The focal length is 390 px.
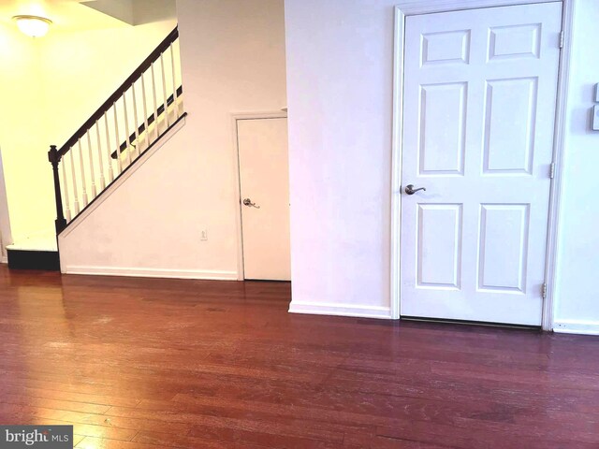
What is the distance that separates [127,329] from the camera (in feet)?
9.60

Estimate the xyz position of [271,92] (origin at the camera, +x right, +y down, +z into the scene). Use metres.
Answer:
(-0.28, -1.33, 3.88)

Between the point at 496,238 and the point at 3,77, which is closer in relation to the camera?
the point at 496,238

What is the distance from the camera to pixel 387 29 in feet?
8.76

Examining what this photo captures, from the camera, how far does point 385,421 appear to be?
1808mm

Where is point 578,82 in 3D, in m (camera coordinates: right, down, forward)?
(1.78, -0.90, 2.45)

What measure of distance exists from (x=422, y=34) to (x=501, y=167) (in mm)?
1058

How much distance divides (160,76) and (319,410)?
4.49 meters

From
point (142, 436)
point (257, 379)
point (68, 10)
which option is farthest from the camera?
point (68, 10)

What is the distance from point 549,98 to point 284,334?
238cm

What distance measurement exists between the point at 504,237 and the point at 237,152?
2.61 m

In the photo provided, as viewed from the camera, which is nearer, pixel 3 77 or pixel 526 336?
pixel 526 336

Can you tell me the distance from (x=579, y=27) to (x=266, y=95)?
8.41ft

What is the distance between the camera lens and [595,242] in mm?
2566

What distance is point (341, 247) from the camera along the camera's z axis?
3.00 m

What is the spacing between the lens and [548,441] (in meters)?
1.67

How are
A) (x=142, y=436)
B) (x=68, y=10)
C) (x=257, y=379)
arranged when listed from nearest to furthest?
(x=142, y=436) < (x=257, y=379) < (x=68, y=10)

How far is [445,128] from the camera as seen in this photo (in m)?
2.68

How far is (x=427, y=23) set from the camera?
2.61 meters

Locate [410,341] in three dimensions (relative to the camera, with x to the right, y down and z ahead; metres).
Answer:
(0.75, 0.80, 2.61)

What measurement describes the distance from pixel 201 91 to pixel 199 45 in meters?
0.45

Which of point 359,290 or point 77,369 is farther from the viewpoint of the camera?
point 359,290

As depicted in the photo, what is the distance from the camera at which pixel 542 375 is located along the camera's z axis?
2.17 m
